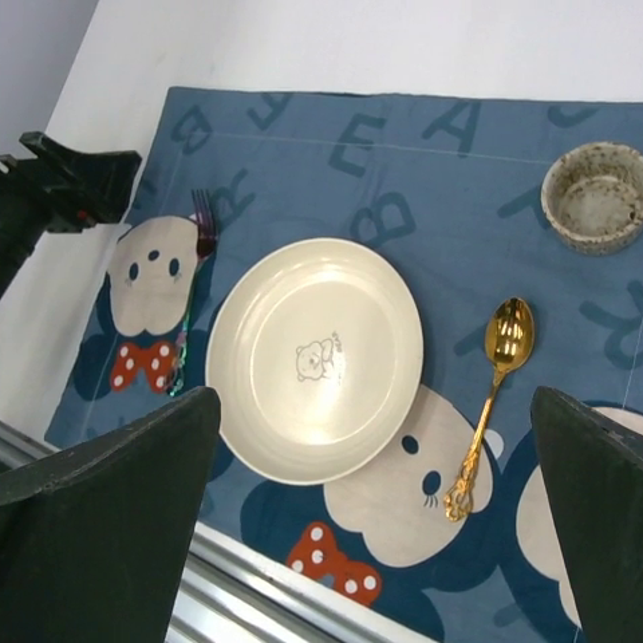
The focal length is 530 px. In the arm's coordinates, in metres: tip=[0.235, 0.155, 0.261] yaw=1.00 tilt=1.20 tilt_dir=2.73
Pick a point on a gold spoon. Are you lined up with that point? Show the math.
Gold spoon: pixel (511, 334)
Going straight down, the gripper lands at: (511, 449)
Offset right in the picture ≈ 0.009 m
Offset up in the picture ≈ 0.077 m
Picture right, in the arm's axes = (cos(yaw), sin(yaw)) = (cos(1.00), sin(1.00)) = (0.540, 0.841)
Picture up, in the arm's axes = (-sin(yaw), cos(yaw)) = (-0.841, 0.540)
Move = offset right · picture right + offset up · picture up = 0.009 · (0.540, 0.841) + 0.077 · (-0.841, 0.540) = (-0.060, 0.049) m
Goal = tip + move = (0.235, 0.155) + (-0.060, 0.049) = (0.175, 0.204) m
Distance to move = √((-0.060)² + 0.049²) = 0.077 m
Lined up (within 0.02 m)? 0.077 ≥ 0.02, so no
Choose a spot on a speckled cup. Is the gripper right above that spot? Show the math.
Speckled cup: pixel (599, 188)
Going straight down, the gripper lands at: (511, 449)
Offset right in the picture ≈ 0.079 m
Offset up in the picture ≈ 0.185 m
Picture right, in the arm's axes = (cos(yaw), sin(yaw)) = (cos(1.00), sin(1.00)) = (0.540, 0.841)
Picture up, in the arm's axes = (-sin(yaw), cos(yaw)) = (-0.841, 0.540)
Move = offset right · picture right + offset up · picture up = 0.079 · (0.540, 0.841) + 0.185 · (-0.841, 0.540) = (-0.113, 0.166) m
Goal = tip + move = (0.235, 0.155) + (-0.113, 0.166) = (0.122, 0.321) m
Distance to move = √((-0.113)² + 0.166²) = 0.201 m
Lined up (within 0.02 m)? 0.201 ≥ 0.02, so no
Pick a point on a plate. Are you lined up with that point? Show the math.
Plate: pixel (314, 362)
Going straight down, the gripper lands at: (511, 449)
Offset right in the picture ≈ -0.157 m
Offset up in the picture ≈ 0.075 m
Picture right, in the arm's axes = (cos(yaw), sin(yaw)) = (cos(1.00), sin(1.00)) = (0.540, 0.841)
Picture up, in the arm's axes = (-sin(yaw), cos(yaw)) = (-0.841, 0.540)
Move = offset right · picture right + offset up · picture up = -0.157 · (0.540, 0.841) + 0.075 · (-0.841, 0.540) = (-0.148, -0.092) m
Goal = tip + move = (0.235, 0.155) + (-0.148, -0.092) = (0.087, 0.063) m
Distance to move = √((-0.148)² + (-0.092)²) = 0.174 m
Lined up (within 0.02 m)? 0.174 ≥ 0.02, so no
